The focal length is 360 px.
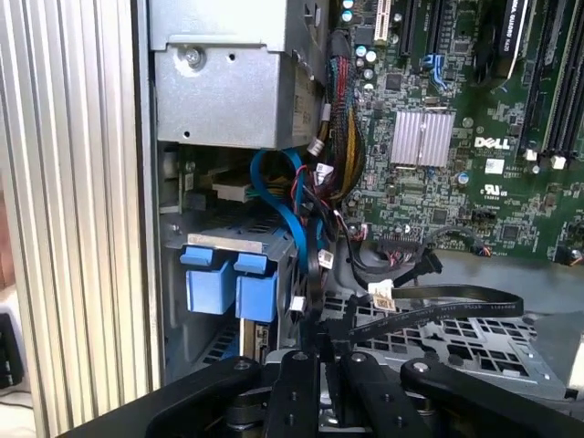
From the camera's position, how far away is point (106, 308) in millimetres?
421

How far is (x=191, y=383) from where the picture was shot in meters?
0.10

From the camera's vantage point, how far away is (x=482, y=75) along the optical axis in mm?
233

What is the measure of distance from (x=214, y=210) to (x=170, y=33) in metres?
0.12

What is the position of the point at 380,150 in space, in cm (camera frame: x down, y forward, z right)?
(-6.0, 29.9, 7.3)

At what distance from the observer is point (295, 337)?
0.26m

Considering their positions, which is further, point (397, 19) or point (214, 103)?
point (397, 19)

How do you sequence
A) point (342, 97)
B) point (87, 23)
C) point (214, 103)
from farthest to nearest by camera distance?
point (87, 23) → point (342, 97) → point (214, 103)

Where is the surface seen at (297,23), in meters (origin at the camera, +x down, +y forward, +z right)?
(-0.100, 0.180, 0.003)

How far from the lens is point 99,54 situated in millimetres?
354

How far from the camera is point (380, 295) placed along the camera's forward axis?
227 mm

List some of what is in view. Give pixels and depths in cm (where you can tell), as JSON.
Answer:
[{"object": "perforated wall", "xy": [439, 343], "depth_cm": 27.9}, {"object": "flat black disk wire", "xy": [439, 309]}]

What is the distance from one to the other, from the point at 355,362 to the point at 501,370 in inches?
7.76

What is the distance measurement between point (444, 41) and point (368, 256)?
18.5 cm

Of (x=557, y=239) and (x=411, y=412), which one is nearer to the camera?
(x=411, y=412)

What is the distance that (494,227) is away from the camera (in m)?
0.30

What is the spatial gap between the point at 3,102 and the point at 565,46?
51.7 cm

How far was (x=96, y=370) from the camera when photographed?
446 mm
